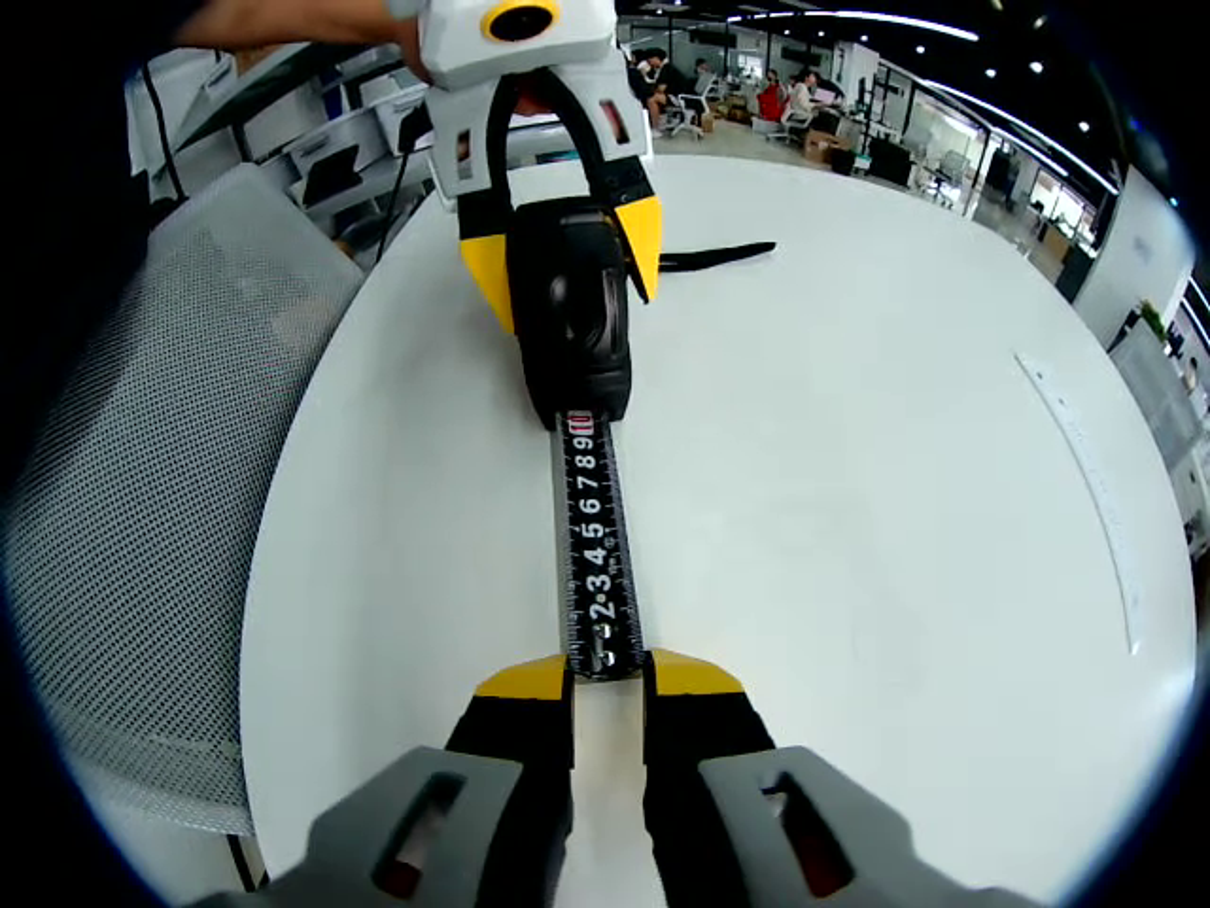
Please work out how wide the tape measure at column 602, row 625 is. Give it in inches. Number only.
0.9
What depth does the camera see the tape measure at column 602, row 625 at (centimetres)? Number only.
12.2
